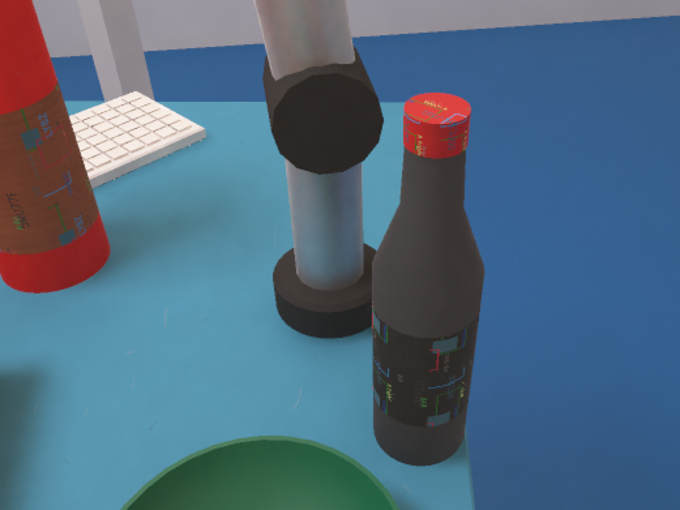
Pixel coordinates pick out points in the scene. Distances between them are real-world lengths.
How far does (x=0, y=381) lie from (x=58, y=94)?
208 mm

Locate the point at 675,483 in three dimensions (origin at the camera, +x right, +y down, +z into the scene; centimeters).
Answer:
(70.1, 47.7, 140.4)

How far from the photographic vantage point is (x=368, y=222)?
2.076ft

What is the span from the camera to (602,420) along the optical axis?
153.6cm

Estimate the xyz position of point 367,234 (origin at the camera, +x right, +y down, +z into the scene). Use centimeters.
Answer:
(2.5, -1.8, 61.9)

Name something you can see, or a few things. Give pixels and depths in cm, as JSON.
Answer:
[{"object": "bottle", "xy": [427, 291], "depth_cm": 34.2}]

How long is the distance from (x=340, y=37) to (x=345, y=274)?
17.3 cm

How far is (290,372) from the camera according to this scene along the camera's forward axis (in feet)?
1.630

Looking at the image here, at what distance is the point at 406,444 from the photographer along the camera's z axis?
420 millimetres

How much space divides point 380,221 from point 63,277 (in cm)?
27.0

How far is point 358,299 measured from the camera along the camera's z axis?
503mm

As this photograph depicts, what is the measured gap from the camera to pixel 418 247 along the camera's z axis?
33.6 cm

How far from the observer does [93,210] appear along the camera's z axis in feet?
1.887

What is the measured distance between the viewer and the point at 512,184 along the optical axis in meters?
2.290
